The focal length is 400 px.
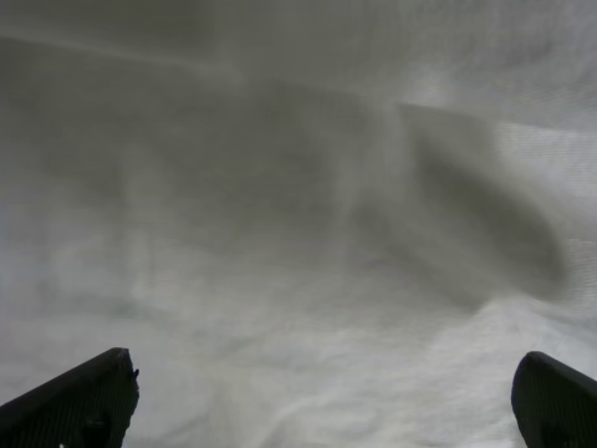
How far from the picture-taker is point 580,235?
0.094 m

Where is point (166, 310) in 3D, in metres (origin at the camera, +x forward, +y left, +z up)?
(0.160, 0.051, -0.034)

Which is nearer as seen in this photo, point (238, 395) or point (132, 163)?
point (132, 163)

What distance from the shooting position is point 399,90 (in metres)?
0.090

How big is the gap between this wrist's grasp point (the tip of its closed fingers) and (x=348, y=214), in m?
0.041

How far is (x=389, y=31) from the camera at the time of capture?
0.284ft

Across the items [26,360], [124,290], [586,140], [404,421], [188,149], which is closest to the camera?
[586,140]

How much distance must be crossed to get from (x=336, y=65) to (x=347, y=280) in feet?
0.198

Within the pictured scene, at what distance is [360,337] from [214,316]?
0.181 feet

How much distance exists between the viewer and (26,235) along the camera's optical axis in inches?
6.75

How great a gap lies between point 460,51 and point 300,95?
0.038 meters

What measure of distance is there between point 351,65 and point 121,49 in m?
0.066

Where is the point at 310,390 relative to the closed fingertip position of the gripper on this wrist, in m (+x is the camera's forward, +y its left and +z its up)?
(0.058, 0.001, -0.028)

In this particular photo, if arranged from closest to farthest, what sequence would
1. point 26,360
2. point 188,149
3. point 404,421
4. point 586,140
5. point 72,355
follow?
point 586,140
point 188,149
point 404,421
point 72,355
point 26,360

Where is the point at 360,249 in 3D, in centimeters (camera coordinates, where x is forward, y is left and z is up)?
(11.3, -1.7, -0.7)

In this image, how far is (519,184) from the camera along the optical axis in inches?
3.60

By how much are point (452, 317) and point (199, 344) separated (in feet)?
0.324

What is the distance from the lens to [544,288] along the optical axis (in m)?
0.103

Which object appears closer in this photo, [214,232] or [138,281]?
[214,232]

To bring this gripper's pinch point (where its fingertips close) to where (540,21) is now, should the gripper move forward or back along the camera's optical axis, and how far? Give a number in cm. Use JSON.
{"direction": "back", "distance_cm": 1.8}

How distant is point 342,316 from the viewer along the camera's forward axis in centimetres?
12.8

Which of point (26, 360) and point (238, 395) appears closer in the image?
point (238, 395)

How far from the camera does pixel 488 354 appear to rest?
4.61 inches

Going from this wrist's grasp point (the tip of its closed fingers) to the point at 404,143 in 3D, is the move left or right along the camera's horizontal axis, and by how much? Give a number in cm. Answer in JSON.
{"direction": "right", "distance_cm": 1.9}

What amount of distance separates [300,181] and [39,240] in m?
0.122

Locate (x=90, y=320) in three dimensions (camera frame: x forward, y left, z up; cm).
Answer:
(18.4, 9.2, -4.3)

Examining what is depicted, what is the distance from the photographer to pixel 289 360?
14.8 centimetres
